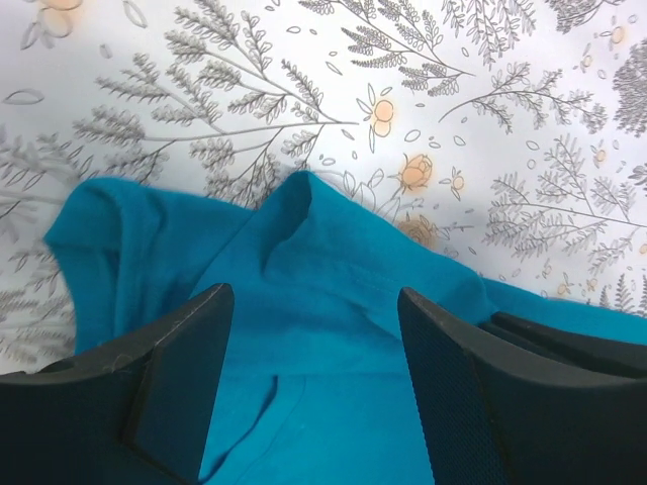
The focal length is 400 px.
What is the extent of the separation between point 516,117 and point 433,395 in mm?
188

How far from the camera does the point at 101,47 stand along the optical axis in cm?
14.7

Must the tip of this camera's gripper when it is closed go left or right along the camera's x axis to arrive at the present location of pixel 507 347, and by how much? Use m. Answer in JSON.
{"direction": "right", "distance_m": 0.045}

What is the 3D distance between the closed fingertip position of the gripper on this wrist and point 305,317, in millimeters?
53

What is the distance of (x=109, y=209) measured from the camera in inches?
6.01

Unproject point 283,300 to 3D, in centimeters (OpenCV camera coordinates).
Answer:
(-1.6, 2.7, 19.5)

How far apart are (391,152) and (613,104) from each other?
0.540 feet

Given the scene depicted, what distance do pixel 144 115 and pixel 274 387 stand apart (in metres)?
0.150

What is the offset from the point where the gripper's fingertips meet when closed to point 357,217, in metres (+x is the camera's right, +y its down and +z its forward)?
(0.021, -0.032, 0.042)

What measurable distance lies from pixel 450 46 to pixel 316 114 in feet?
0.259

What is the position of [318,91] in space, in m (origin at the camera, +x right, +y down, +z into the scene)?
(0.002, -0.071, 0.181)

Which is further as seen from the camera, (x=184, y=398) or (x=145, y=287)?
(x=145, y=287)

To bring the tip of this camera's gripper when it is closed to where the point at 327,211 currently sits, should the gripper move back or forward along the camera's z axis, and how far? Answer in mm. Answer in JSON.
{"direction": "forward", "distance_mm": 35}

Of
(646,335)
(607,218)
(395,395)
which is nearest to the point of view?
(395,395)

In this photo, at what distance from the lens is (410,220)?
22.1cm

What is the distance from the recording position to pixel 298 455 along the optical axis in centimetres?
24.0

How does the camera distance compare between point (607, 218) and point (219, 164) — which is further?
point (607, 218)

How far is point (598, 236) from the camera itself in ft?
0.940

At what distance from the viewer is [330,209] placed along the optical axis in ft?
0.609

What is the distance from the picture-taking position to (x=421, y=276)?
214mm

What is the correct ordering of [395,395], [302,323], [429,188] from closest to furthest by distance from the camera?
[302,323]
[429,188]
[395,395]

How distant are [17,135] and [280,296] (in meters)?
0.124

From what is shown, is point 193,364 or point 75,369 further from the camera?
point 193,364

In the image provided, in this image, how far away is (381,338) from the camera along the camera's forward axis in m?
0.218

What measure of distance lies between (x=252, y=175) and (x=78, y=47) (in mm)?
80

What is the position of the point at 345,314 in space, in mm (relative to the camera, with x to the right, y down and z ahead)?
(15, 36, 207)

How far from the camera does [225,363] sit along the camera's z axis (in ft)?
0.638
